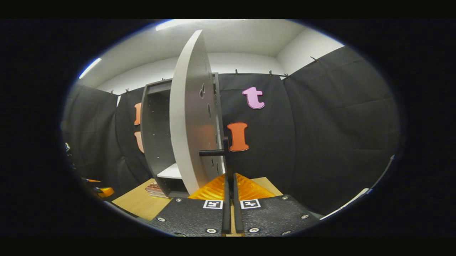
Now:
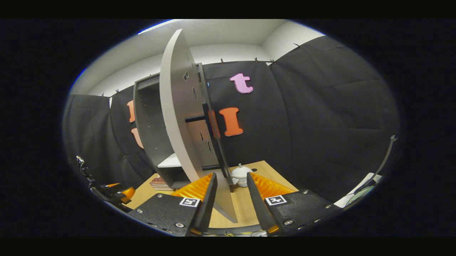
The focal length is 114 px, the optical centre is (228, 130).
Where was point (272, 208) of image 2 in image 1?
on the gripper
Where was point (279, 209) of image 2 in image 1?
on the gripper
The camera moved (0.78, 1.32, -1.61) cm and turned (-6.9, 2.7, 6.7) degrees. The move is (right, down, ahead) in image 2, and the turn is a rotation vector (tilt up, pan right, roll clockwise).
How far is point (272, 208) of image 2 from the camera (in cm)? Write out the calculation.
In image 1: it moves with the camera, so can't triangulate
Estimated depth ~ 5.3 cm
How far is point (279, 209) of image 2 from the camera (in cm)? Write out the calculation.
In image 1: it moves with the camera, so can't triangulate
Estimated depth ~ 5.0 cm
